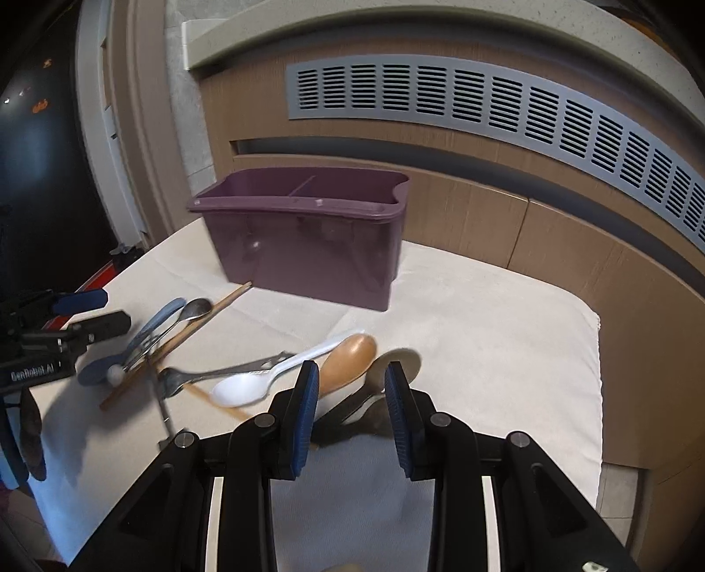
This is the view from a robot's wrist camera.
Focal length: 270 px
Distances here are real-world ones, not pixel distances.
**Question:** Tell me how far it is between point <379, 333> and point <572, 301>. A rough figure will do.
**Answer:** about 244 mm

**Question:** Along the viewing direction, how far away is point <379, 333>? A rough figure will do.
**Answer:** about 230 mm

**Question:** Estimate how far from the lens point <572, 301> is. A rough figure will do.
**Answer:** about 246 mm

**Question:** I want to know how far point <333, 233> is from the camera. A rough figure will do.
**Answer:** about 197 mm

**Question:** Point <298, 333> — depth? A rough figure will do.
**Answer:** about 232 mm

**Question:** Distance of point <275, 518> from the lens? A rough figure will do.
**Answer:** about 121 mm

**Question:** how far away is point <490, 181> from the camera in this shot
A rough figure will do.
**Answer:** about 247 mm

